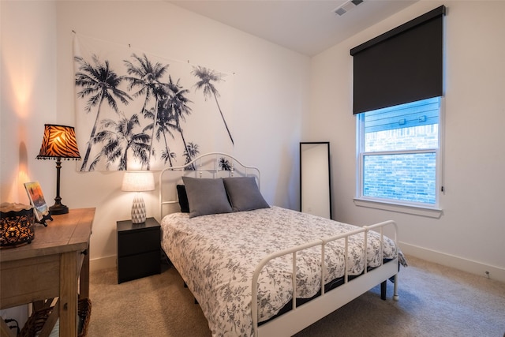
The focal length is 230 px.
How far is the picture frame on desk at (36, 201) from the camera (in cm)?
126.2
